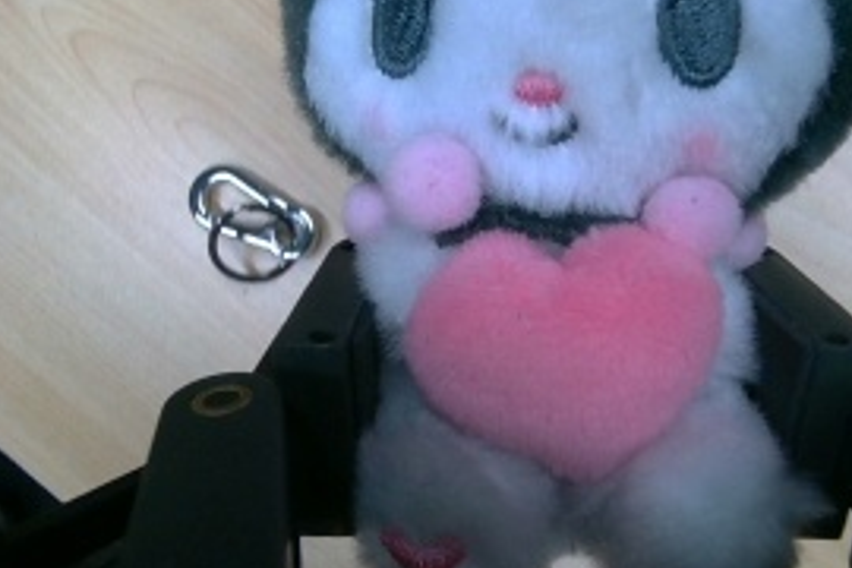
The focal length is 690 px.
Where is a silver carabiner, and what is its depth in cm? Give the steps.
Pixel: (282, 235)
Endpoints: (189, 194), (294, 258)
Size in the image = √((294 − 189)² + (258 − 194)²) = 123 px
Actual size ≈ 4.5 cm
Distance = focal length × actual size / size in the image = 690 × 4.5 / 123 = 25.2 cm
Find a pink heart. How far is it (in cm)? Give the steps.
Pixel: (560, 345)
Endpoints: (439, 271), (691, 397)
Size in the image = √((691 − 439)² + (397 − 271)²) = 282 px
Actual size ≈ 3.1 cm
Distance = focal length × actual size / size in the image = 690 × 3.1 / 282 = 7.6 cm
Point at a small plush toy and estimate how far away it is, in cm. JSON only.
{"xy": [544, 269], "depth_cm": 7.6}
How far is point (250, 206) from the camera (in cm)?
24.2
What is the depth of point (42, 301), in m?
0.250
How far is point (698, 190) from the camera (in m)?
0.077
